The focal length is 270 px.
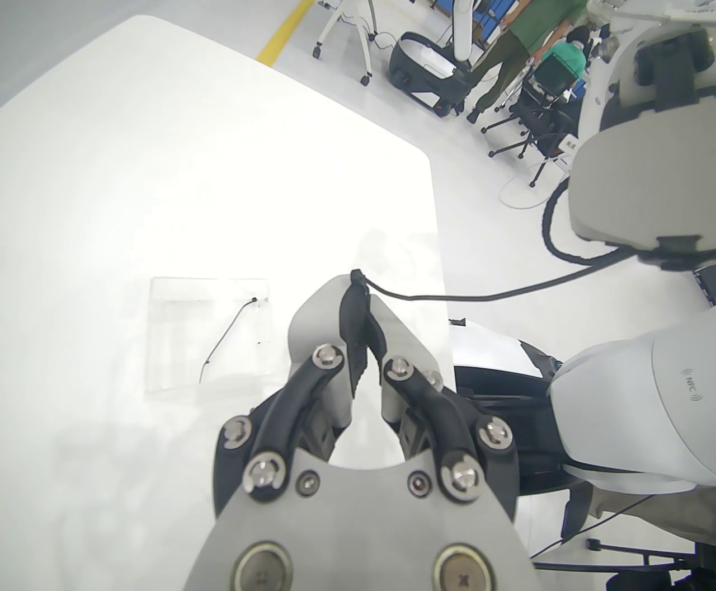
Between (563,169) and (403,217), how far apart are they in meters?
3.900

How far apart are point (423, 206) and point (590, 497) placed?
3.313ft

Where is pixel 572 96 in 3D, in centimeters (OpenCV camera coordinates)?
(215.6, -206.3, 256.3)

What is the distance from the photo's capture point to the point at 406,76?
6.566 ft

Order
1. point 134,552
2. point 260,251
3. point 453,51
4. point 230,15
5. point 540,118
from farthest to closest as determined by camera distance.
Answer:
point 540,118 → point 453,51 → point 230,15 → point 260,251 → point 134,552

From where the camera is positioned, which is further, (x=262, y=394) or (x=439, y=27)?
(x=439, y=27)

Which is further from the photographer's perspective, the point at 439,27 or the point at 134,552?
the point at 439,27

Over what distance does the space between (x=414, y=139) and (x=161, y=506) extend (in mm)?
2257

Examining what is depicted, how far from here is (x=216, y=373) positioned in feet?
0.779

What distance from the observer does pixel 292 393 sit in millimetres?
77

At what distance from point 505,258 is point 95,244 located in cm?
207.2

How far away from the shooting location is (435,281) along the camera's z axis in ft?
1.405

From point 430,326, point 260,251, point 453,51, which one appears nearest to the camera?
point 260,251

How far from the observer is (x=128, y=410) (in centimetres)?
19.7

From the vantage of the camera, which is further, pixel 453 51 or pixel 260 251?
pixel 453 51

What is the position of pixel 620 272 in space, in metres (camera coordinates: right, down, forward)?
(2.689, -0.234, 2.659)

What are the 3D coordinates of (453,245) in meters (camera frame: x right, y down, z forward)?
(0.568, -0.315, 1.690)

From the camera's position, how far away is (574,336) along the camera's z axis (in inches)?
74.22

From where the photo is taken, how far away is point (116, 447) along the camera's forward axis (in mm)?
184

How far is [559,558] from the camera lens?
1.212 meters

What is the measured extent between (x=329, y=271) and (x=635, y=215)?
0.297 m

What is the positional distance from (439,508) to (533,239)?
101.39 inches

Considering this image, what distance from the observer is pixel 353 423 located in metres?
0.272
